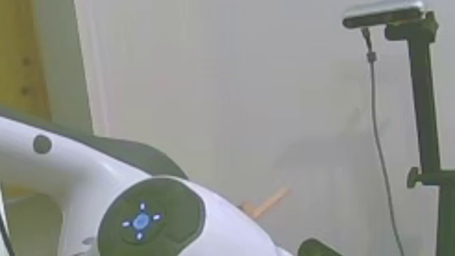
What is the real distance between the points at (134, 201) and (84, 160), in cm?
10.1
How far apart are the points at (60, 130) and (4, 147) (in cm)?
4.8
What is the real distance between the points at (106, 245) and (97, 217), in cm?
8.4
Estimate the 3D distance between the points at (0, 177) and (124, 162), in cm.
9.2
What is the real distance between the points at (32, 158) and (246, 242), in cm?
16.9
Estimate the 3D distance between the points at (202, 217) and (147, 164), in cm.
13.3
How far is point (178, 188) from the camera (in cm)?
43.5
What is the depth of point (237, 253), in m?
0.435
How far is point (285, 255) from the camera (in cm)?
49.6
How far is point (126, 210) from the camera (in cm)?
44.3
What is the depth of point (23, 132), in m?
0.504
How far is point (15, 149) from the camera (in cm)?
50.3
